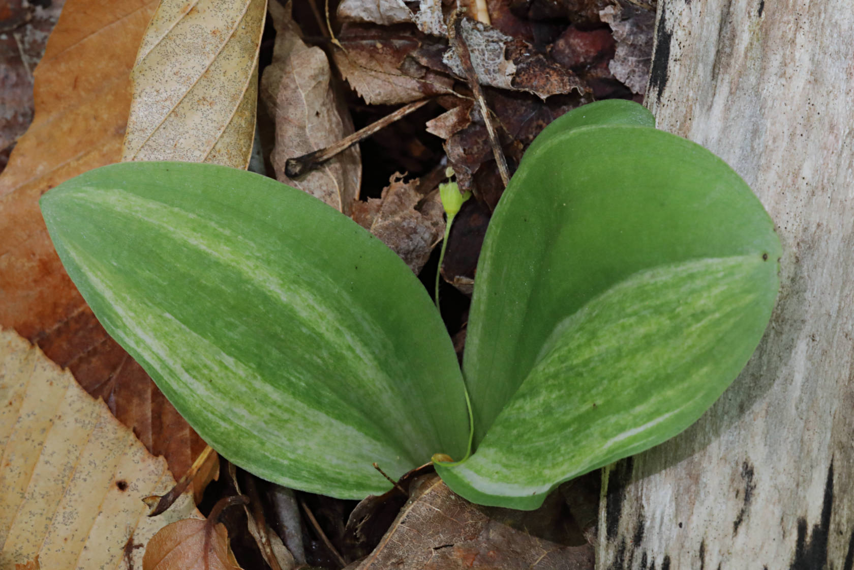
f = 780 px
**Depth order question: does the green orchid leaf near [266, 319] come after the brown leaf stem near [478, 93] going away from the camera? Return a boolean.**
False

**How far is the spot at [528, 53] from me, looking through this camera? In inches, please. Digits only.**
7.4

**How far away does the spot at [202, 478] sit from the point where this was shot? In inches, please. Digits only.**
6.6

